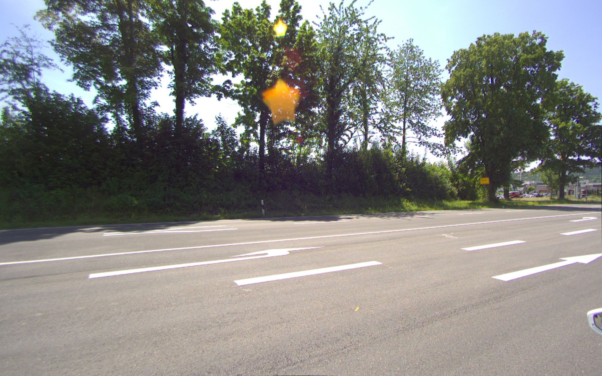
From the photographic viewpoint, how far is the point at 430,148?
3110 centimetres

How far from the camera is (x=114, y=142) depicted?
17968 millimetres

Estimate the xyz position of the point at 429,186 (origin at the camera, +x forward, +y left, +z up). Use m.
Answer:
(32.68, -13.36, 0.41)

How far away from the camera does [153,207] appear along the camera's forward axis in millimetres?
16398

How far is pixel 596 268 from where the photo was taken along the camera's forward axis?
5.96 meters

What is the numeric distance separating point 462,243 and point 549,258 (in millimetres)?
1984

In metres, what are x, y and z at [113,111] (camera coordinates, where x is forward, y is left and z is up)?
(18.27, 11.24, 4.48)

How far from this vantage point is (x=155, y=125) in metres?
17.9

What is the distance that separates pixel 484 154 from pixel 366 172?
14772 millimetres

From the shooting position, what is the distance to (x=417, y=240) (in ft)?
28.6

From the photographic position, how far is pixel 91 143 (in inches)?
641

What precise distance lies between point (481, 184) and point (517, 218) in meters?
25.4

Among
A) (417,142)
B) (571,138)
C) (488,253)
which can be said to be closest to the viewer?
(488,253)

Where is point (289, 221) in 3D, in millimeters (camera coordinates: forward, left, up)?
(12565, 560, -1235)

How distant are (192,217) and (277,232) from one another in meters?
6.88

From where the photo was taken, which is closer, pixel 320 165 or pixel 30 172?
pixel 30 172

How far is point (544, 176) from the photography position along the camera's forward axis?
5553 centimetres

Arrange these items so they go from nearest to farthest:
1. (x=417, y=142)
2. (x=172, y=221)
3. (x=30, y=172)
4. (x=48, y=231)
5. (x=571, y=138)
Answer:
(x=48, y=231) < (x=172, y=221) < (x=30, y=172) < (x=417, y=142) < (x=571, y=138)

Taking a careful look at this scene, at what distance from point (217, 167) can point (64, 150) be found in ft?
25.6

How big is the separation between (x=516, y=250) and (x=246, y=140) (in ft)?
62.9

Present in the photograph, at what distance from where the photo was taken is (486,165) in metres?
34.0

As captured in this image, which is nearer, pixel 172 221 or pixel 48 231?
pixel 48 231

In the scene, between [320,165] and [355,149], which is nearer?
[320,165]
